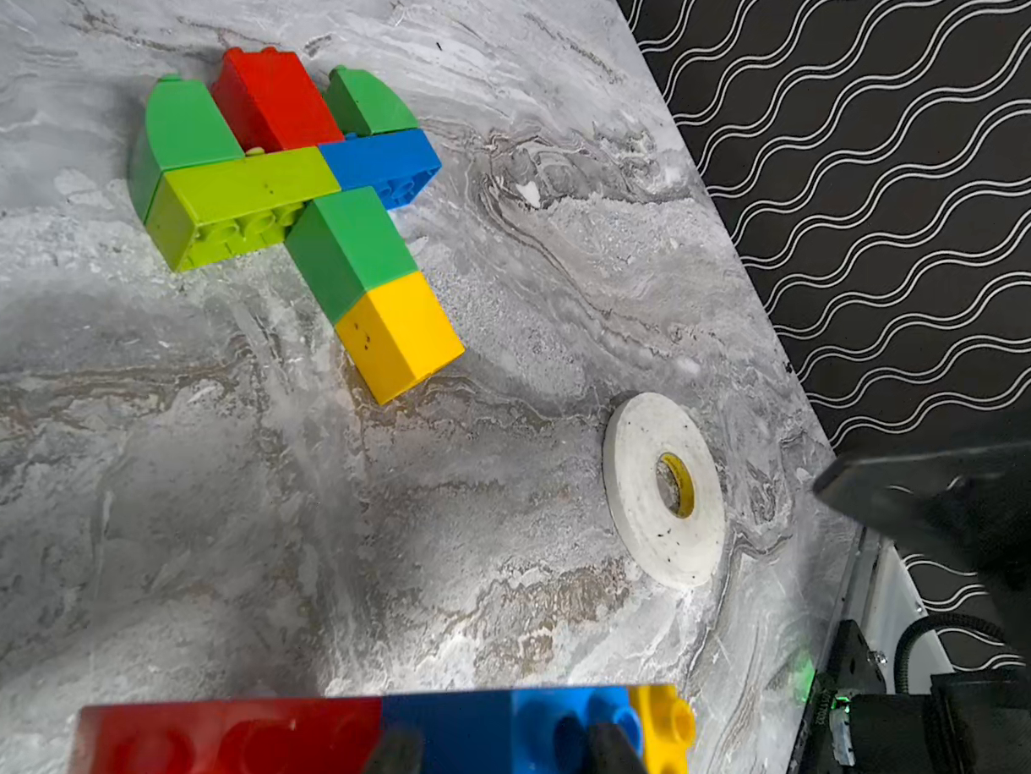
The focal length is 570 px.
Question: Which border of the frame, left or right, lies nearest the multicoloured lego assembly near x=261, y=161?
A) left
B) right
Answer: A)

Question: Sweeping the gripper from the image's right edge toward its left edge, which object does it meet first, the yellow brick near x=396, y=333 or the white disc?
A) the yellow brick
B) the white disc
Answer: B)

Question: If the wrist camera were rolled a full turn about its viewing axis before the shot, which side of the yellow brick near x=396, y=333 would the white disc appear on, left or right?
A) right
B) left
Answer: A)

Question: If a depth map placed the yellow brick near x=396, y=333 at the distance where the white disc really is, would the mapped distance for the yellow brick near x=396, y=333 be too low or too high?
A) too high
B) too low
Answer: A)

Question: Of the yellow brick near x=396, y=333 and the white disc, is the white disc the one that isn't nearer the camera?
A) no
B) yes
Answer: B)

